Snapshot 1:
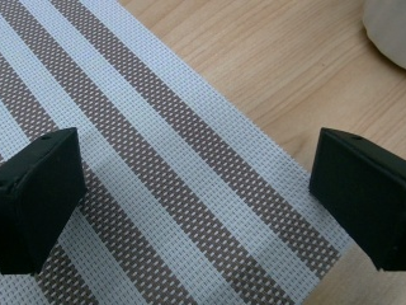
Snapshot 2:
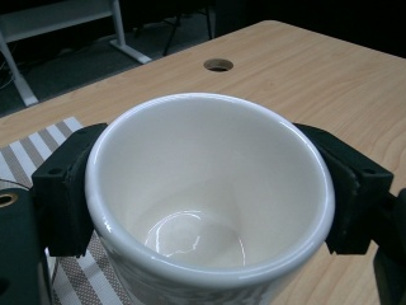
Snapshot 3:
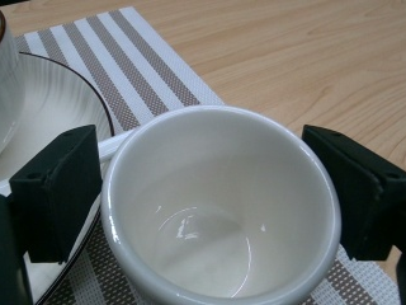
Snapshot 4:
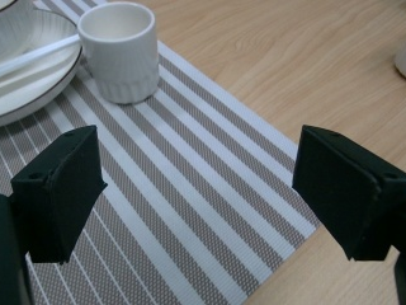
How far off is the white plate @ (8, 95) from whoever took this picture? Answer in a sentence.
The z-distance from the camera to the white plate @ (8, 95) is 23.9 cm.
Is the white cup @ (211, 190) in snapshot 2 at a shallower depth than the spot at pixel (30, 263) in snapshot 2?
no
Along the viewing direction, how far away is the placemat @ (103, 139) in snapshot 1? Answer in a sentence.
The distance between the lens and the placemat @ (103, 139) in snapshot 1 is 10.4 cm.
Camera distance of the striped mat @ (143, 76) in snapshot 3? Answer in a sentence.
Judging by eye, the striped mat @ (143, 76) in snapshot 3 is 20.9 cm from the camera.
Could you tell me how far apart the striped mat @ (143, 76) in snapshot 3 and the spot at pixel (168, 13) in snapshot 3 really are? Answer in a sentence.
The distance from the striped mat @ (143, 76) in snapshot 3 to the spot at pixel (168, 13) in snapshot 3 is 10.1 cm.
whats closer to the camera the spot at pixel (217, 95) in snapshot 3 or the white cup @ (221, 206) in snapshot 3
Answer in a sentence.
Of the spot at pixel (217, 95) in snapshot 3 and the white cup @ (221, 206) in snapshot 3, the one in front from the camera's view is the white cup @ (221, 206) in snapshot 3.
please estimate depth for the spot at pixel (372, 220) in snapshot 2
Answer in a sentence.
The image puts the spot at pixel (372, 220) in snapshot 2 at a depth of 7.9 cm.
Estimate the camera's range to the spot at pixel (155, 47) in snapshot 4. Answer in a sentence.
The range from the camera to the spot at pixel (155, 47) in snapshot 4 is 23.3 cm.
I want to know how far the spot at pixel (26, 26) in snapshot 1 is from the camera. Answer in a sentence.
The spot at pixel (26, 26) in snapshot 1 appears at a camera distance of 12.5 cm.
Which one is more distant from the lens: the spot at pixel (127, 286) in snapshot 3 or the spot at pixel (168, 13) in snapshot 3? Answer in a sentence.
From the camera's viewpoint, the farther of the spot at pixel (127, 286) in snapshot 3 and the spot at pixel (168, 13) in snapshot 3 is the spot at pixel (168, 13) in snapshot 3.
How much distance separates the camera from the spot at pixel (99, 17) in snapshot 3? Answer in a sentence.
From the lens, the spot at pixel (99, 17) in snapshot 3 is about 25.9 cm away.
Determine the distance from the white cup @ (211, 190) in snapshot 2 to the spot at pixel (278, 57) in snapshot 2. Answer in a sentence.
The spot at pixel (278, 57) in snapshot 2 lies at a distance from the white cup @ (211, 190) in snapshot 2 of about 43.1 cm.
